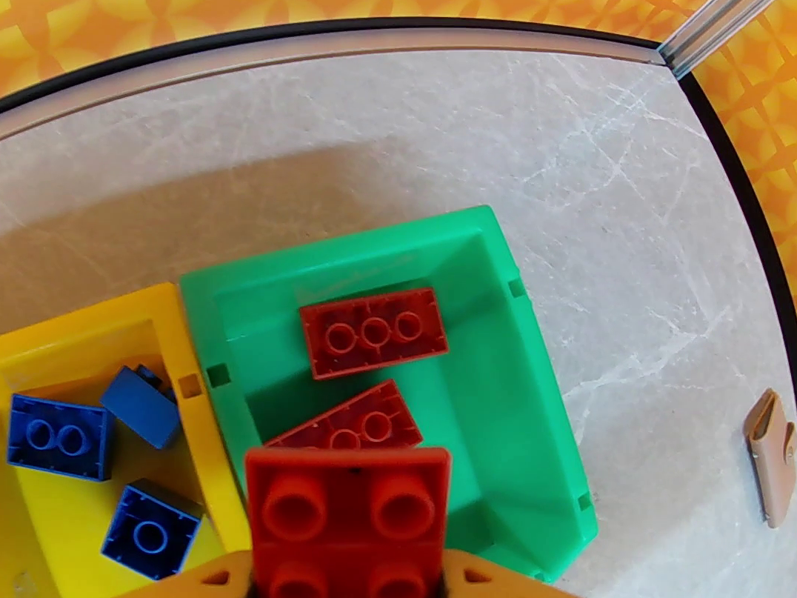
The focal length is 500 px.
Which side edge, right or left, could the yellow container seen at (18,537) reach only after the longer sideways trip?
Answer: right
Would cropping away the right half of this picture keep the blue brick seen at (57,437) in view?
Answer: yes
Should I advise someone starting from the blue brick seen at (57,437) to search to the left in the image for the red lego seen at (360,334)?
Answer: no
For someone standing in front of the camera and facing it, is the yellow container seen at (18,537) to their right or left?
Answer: right
